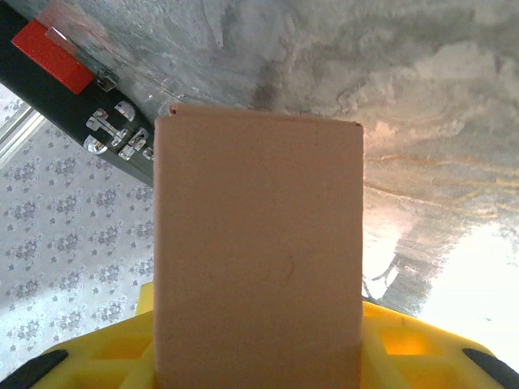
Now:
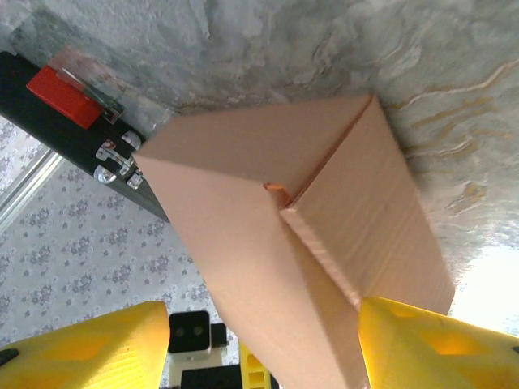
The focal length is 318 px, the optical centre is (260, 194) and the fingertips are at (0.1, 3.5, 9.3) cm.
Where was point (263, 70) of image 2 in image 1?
[280, 91]
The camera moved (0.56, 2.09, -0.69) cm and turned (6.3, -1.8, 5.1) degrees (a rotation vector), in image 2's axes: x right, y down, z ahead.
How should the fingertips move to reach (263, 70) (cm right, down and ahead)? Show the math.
Same point in image 1: (280, 91)
Lens distortion: small
Corrected for the turn = (280, 91) rotated by (-6.3, 1.8, -5.1) degrees = (282, 126)
Parallax in y = 126 − 70 = 56 px
Pixels from centre = 126 − 194 = -68 px
Depth = (focal length × move down − pixels from centre × move ahead) / parallax = (318 × 2.09 − (-68) × (-0.69)) / 56 = (664.62 − 46.92) / 56 = 617.7 / 56 = 11.0 cm
Right of the camera = (x − centre x) × depth / focal length = (263 − 260) × 11.0 / 318 = 0.1 cm
Down from the camera = (y − centre y) × depth / focal length = (70 − 194) × 11.0 / 318 = -4.3 cm
From the fingertips = (right, down, depth) − fingertips = (0.1, -4.3, 11.0) − (0.1, 3.5, 9.3) = (0.0, -7.8, 1.7) cm
Between the fingers? no
